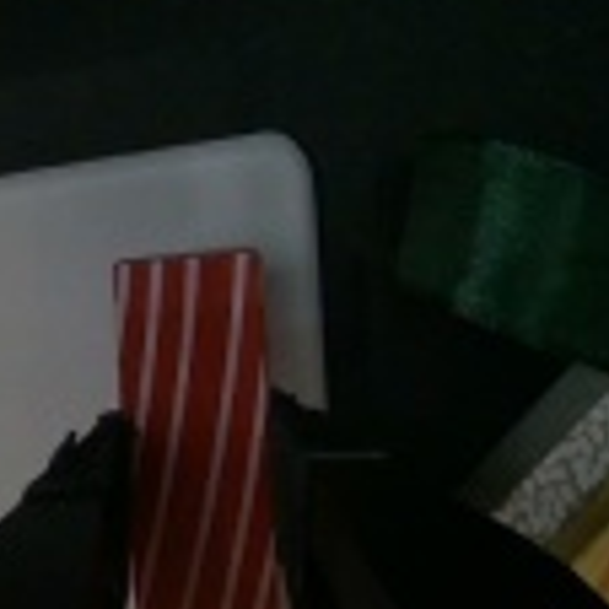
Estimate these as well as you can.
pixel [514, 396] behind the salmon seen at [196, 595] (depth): 2.3cm.
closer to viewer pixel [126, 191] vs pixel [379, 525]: Pixel [379, 525].
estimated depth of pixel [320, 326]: 15.3cm.
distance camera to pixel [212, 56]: 15.2cm.
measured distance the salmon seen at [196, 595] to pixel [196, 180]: 5.4cm.
